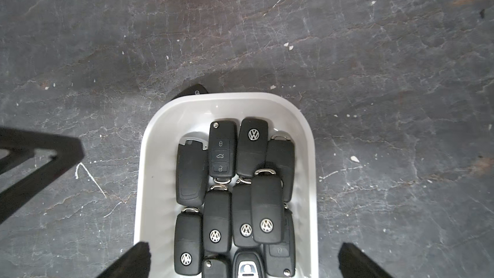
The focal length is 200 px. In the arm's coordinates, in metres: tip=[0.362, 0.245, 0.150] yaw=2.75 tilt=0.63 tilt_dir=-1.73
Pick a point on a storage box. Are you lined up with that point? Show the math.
Storage box: at (157, 207)
Going straight down, the gripper lands at: (265, 209)
Gap right in the picture ≈ -0.116 m
Gap up in the picture ≈ 0.000 m
Picture right, in the arm's axes = (cos(yaw), sin(yaw)) = (cos(2.75), sin(2.75)) = (-0.924, 0.382)
Picture up, in the arm's axes = (-sin(yaw), cos(yaw)) = (-0.382, -0.924)
Move = gap right × picture right + gap up × picture up = -0.116 × (-0.924, 0.382) + 0.000 × (-0.382, -0.924) = (0.107, -0.044) m
Target = tip + move = (0.362, 0.245) + (0.107, -0.044) = (0.469, 0.201) m
Length of the move = √(0.107² + (-0.044)²) = 0.116 m
Lined up (within 0.02 m)? 0.116 ≥ 0.02, so no
